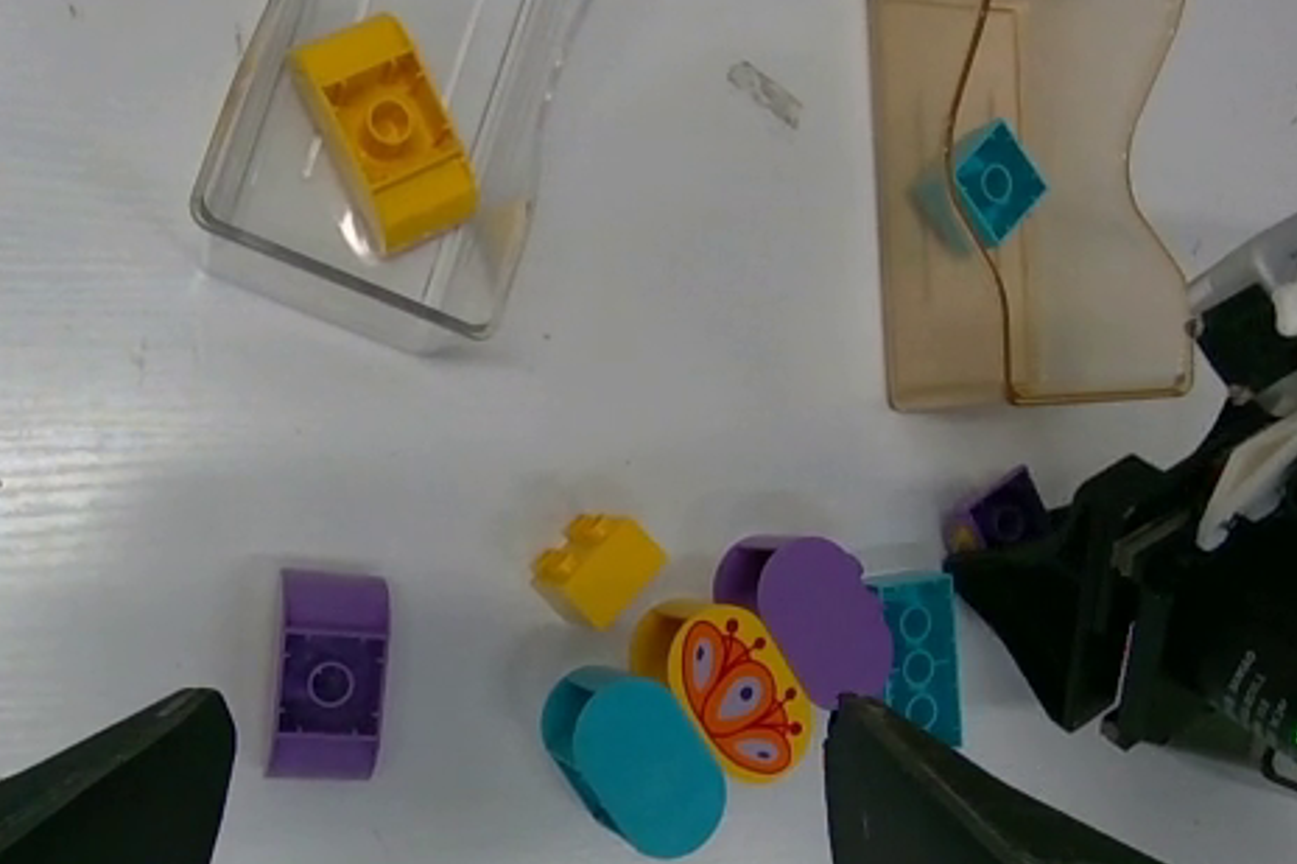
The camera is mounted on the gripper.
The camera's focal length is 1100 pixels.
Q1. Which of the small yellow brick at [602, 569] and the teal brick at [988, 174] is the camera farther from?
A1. The teal brick is farther.

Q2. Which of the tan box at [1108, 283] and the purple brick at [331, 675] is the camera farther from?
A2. The tan box is farther.

